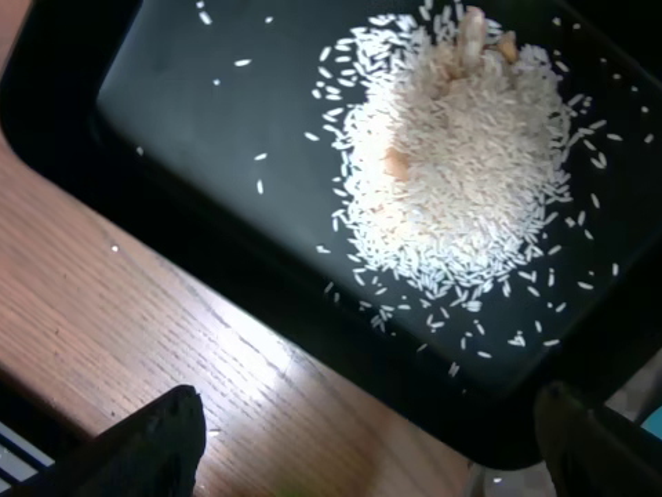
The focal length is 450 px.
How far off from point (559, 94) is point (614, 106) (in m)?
0.025

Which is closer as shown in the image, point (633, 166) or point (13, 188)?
point (633, 166)

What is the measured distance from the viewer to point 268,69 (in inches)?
7.87

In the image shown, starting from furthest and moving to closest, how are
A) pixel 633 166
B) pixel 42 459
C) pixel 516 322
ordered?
pixel 42 459
pixel 516 322
pixel 633 166

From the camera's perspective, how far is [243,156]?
0.696 ft

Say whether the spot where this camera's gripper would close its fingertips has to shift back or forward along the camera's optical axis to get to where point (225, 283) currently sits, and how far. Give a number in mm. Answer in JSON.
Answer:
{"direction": "forward", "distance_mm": 99}

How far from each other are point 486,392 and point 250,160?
0.546 feet

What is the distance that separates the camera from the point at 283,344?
0.790 ft

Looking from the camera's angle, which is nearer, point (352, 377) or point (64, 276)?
point (352, 377)

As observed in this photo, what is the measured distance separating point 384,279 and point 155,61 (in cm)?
14.4

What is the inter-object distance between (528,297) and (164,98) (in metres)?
0.195

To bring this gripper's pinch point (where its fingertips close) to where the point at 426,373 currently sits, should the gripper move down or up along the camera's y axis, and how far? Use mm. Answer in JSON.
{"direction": "down", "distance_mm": 30}

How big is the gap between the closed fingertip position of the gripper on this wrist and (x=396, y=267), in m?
0.126

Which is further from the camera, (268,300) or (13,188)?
(13,188)

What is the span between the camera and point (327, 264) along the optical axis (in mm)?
221

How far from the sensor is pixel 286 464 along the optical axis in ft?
0.862

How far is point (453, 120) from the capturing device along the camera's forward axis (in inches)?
7.39

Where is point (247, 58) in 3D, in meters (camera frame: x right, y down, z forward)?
(-0.036, -0.083, 0.200)

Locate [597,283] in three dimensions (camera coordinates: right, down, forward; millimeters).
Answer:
(128, 17, 204)

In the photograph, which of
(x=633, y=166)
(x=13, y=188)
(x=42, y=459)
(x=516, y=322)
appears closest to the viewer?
(x=633, y=166)

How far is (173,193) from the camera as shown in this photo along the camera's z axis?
221 mm

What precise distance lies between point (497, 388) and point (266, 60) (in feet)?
0.639

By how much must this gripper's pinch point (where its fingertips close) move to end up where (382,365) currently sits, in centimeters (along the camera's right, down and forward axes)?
(1.8, 2.2, 11.8)

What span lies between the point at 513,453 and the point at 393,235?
4.49 inches

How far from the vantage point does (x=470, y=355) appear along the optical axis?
0.223m

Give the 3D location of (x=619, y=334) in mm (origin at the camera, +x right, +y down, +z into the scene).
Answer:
(130, 39, 191)

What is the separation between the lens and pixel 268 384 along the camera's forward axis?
249mm
